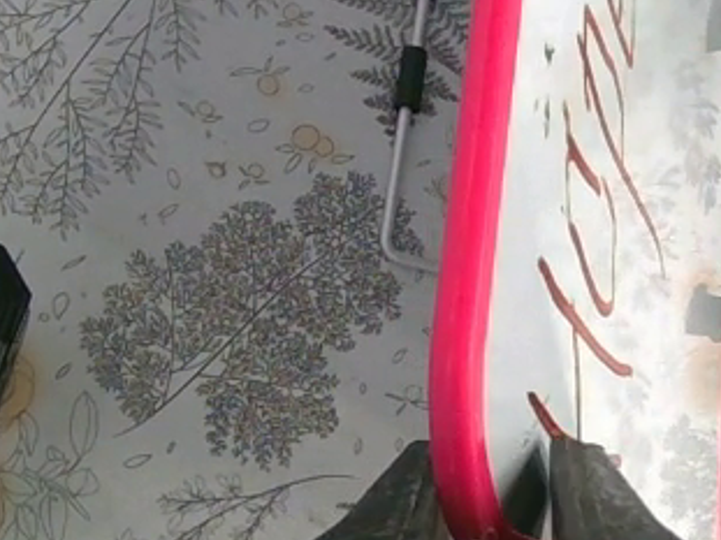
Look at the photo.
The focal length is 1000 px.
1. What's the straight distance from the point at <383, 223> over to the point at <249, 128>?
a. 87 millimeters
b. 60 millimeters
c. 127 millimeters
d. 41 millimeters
b. 60 millimeters
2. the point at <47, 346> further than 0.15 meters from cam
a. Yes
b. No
a. Yes
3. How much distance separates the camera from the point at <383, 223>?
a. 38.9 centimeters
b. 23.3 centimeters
a. 38.9 centimeters
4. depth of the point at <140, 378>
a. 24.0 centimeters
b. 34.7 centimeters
b. 34.7 centimeters
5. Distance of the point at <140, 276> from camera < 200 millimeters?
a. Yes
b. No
b. No
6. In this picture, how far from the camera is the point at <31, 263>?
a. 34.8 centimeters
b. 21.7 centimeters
a. 34.8 centimeters
